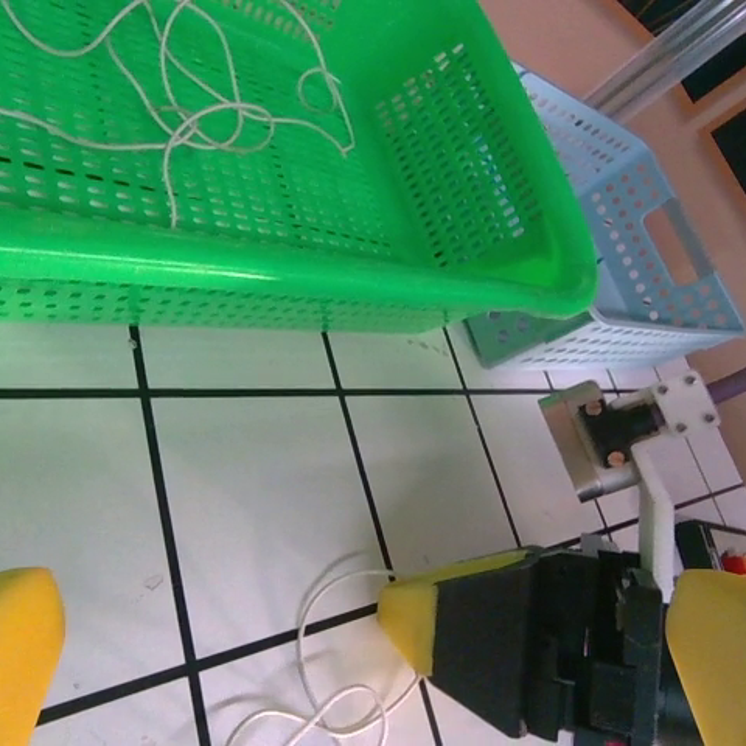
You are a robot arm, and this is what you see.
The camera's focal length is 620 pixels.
Relative to my fingers, the green basket at pixel (x=445, y=221) is on my right.
From the viewpoint of this photo, the green basket at pixel (x=445, y=221) is 37.4 cm away.
